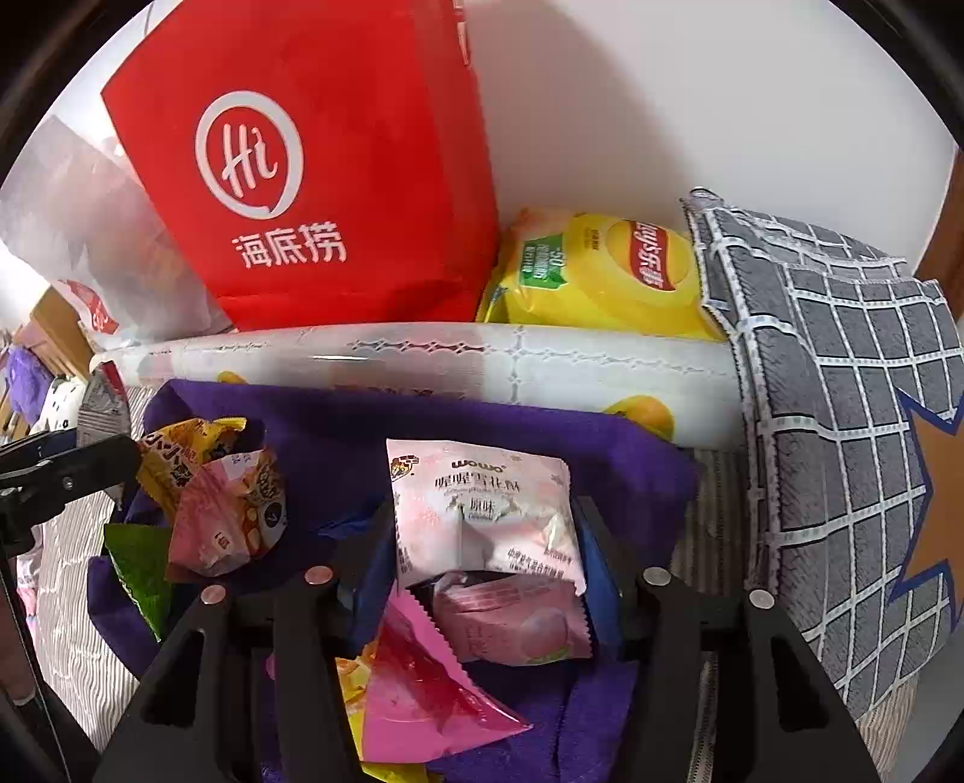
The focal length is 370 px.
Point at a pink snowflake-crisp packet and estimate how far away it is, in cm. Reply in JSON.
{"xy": [470, 506], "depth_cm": 9.7}
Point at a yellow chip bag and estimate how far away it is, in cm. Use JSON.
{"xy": [584, 270], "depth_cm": 20.8}
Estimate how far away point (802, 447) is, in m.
0.104
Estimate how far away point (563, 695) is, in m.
0.121
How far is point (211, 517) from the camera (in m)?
0.133
